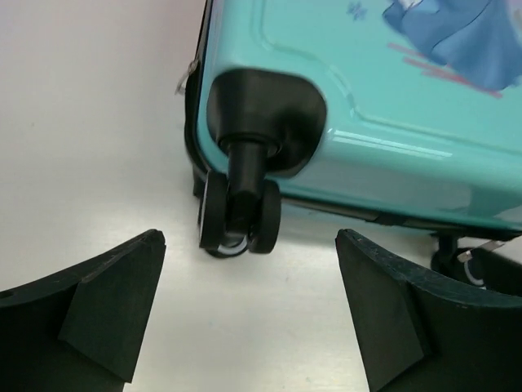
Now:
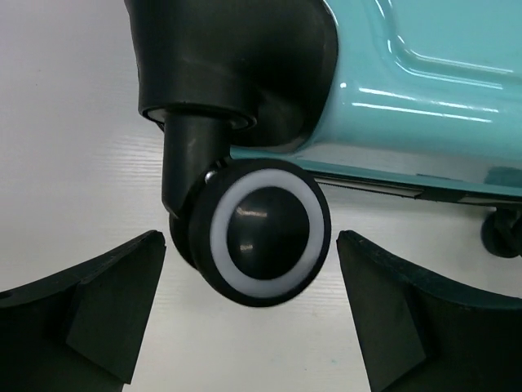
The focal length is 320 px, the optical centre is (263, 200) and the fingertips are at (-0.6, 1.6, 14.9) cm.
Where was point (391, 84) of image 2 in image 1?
[354, 130]
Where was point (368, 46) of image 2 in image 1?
[341, 112]
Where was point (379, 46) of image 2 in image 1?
[347, 111]
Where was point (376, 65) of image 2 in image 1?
[346, 121]
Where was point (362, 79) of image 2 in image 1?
[339, 127]
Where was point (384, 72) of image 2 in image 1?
[350, 124]
